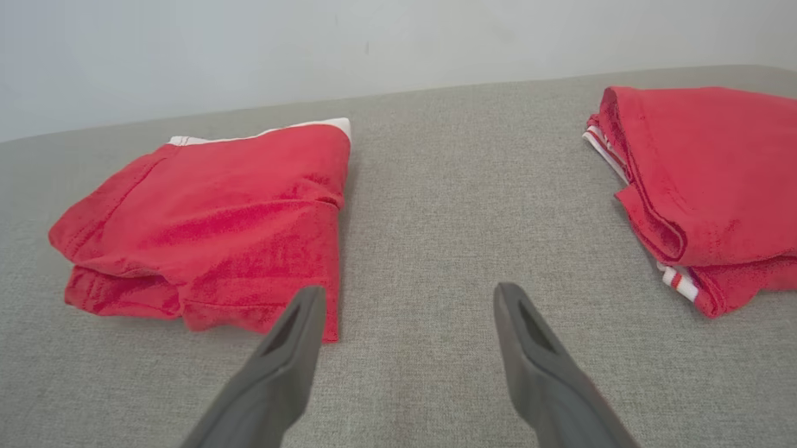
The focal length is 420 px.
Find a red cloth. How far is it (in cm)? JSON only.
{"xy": [199, 237], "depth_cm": 23.0}
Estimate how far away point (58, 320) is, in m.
0.26
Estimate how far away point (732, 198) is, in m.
0.21
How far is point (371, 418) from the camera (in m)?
0.20
